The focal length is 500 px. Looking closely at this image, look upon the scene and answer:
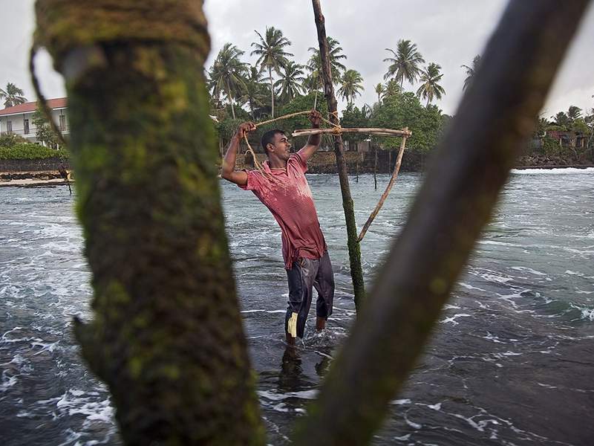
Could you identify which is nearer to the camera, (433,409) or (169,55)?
(169,55)

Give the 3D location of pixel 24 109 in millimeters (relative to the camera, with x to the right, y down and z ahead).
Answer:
(-31908, -13276, 58937)

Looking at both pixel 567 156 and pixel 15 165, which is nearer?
pixel 15 165

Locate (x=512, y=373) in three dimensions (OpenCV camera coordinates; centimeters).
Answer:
(211, 147, 491)

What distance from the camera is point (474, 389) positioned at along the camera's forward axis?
4566 mm

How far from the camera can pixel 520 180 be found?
43719 millimetres

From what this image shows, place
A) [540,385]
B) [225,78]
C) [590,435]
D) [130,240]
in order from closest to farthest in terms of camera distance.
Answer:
[130,240], [590,435], [540,385], [225,78]

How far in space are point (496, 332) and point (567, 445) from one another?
246 centimetres

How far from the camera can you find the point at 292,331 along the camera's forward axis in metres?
5.41

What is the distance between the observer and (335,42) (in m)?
54.5

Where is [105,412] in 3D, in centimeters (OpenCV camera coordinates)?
(-167, 166, 439)

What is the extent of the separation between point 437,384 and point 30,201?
29929 mm

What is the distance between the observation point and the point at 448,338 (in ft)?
19.1

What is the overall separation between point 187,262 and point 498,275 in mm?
8990

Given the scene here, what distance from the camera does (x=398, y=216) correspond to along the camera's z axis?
19125 millimetres

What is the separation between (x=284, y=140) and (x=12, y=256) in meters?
9.89

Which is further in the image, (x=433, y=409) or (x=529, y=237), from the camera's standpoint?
(x=529, y=237)

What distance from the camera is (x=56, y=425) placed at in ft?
13.9

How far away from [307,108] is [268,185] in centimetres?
4275

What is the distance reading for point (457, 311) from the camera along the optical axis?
22.4 ft

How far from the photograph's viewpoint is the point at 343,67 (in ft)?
183

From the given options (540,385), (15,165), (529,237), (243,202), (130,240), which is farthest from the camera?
(15,165)

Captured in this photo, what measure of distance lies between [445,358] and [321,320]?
1.42 m
